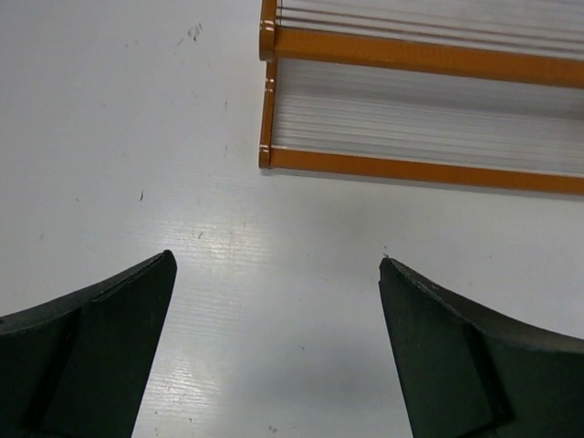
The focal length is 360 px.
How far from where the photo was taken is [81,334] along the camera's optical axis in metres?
0.085

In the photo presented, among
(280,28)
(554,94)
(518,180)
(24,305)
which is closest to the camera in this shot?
(280,28)

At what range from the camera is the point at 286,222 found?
400 millimetres

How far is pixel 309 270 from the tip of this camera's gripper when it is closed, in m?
0.246

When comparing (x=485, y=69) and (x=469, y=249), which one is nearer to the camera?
(x=485, y=69)

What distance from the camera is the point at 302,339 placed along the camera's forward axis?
377 millimetres

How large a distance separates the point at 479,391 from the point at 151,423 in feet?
1.226

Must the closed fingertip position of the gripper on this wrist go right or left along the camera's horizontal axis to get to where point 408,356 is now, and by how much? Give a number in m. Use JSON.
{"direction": "right", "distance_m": 0.043}

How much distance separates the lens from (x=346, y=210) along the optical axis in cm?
40.7

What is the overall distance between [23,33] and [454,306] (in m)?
0.552

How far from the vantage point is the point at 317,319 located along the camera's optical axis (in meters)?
0.382

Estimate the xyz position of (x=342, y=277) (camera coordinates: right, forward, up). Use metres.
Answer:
(0.057, 0.392, -0.062)

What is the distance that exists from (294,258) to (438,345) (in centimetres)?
30.6

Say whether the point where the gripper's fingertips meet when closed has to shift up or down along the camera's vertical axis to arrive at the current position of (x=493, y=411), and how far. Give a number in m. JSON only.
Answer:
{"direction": "down", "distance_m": 0.018}

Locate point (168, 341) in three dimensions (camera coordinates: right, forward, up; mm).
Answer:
(-127, 368, -125)

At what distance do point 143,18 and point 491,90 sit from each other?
44.5cm

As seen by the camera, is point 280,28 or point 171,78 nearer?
point 280,28

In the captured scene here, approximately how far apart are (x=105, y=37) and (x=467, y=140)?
45.9 cm

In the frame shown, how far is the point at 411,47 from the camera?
0.880 feet

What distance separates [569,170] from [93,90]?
582 mm

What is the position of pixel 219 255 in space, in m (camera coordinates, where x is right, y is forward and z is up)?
(-0.077, 0.389, -0.038)

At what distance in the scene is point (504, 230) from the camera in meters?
0.414

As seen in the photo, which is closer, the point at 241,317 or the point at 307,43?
the point at 307,43

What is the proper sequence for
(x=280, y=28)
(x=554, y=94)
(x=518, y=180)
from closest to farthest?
1. (x=280, y=28)
2. (x=518, y=180)
3. (x=554, y=94)

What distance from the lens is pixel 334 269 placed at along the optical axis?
39.3 centimetres

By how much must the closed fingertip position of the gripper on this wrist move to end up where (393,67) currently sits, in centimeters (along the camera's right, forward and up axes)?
(8.5, 12.2, 13.6)

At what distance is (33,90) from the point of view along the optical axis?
41.2cm
